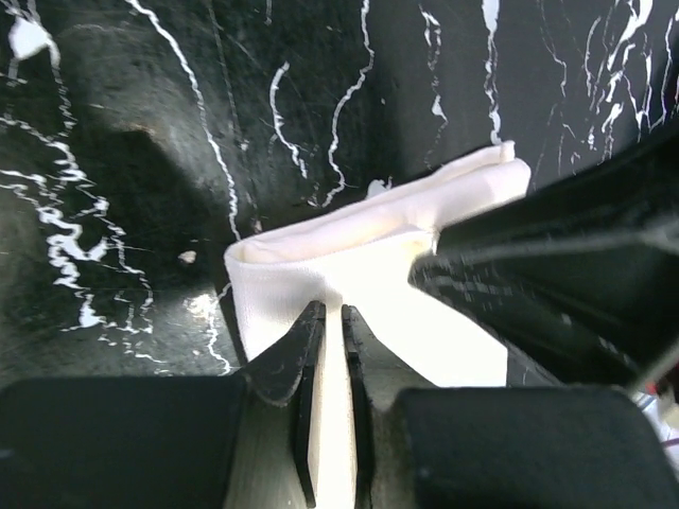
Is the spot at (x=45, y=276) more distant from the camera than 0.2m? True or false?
False.
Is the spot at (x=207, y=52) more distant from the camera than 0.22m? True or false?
False.
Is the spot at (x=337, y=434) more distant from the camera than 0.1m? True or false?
True.
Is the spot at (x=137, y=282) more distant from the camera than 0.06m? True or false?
True.
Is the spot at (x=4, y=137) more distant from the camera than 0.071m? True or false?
True.
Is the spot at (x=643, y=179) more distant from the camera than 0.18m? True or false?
False.
